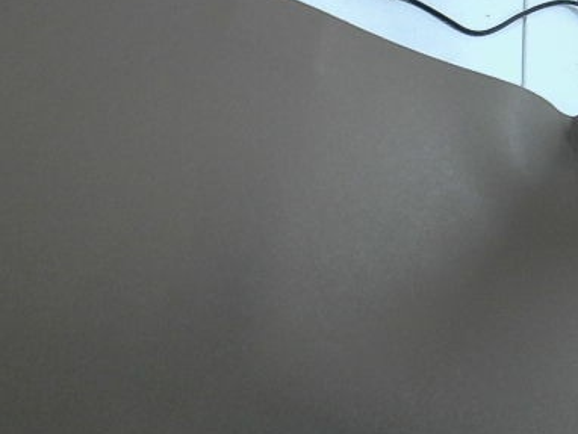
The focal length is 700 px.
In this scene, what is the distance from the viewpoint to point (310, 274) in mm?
239

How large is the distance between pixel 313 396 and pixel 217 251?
55mm

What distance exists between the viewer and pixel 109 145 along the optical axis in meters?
0.236

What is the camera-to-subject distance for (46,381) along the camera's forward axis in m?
0.199

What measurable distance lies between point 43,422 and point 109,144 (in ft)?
0.290

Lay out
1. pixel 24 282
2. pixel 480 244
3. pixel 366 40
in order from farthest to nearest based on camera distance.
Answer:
pixel 366 40, pixel 480 244, pixel 24 282

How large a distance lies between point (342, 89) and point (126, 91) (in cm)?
8.4

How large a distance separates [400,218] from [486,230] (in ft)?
0.123

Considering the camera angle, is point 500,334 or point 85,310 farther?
point 500,334

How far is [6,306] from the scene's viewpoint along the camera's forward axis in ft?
0.671

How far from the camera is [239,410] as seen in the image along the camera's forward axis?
21.2 centimetres

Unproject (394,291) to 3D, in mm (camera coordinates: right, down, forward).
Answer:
(37, 26, 246)

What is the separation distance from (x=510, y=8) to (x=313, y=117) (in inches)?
12.33

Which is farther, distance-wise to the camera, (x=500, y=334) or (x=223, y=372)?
(x=500, y=334)

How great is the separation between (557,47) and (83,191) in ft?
1.334

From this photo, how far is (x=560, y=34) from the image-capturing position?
519mm

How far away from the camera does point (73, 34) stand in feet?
0.820

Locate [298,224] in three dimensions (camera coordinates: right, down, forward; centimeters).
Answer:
(0.4, 0.3, 24.6)

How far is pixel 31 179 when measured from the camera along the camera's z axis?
22.2cm

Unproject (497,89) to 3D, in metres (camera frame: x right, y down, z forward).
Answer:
(0.092, -0.056, 0.304)

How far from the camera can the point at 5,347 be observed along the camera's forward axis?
20.0 centimetres

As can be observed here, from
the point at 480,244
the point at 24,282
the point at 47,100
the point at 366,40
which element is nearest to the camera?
the point at 24,282

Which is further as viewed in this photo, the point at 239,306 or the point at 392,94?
the point at 392,94
